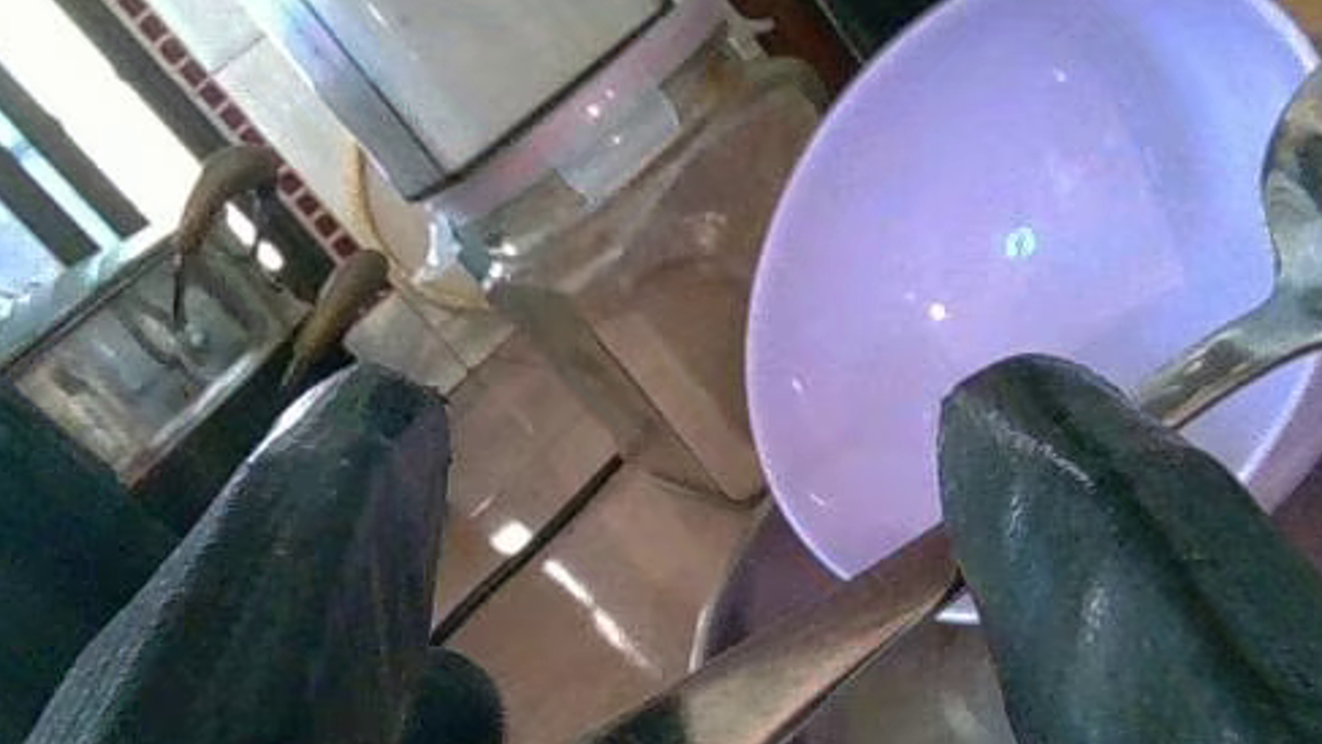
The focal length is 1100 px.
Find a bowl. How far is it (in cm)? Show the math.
Pixel: (1032, 180)
Edge pixels: (748, 393), (1290, 21)
Apparent size = √((1290 - 748)² + (393 - 21)²) = 657 px
Actual size ≈ 14.2 cm
Depth = focal length × actual size / apparent size = 1100 × 14.2 / 657 = 23.8 cm
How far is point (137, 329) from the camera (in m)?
0.513
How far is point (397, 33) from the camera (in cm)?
32.2
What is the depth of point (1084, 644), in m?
0.075
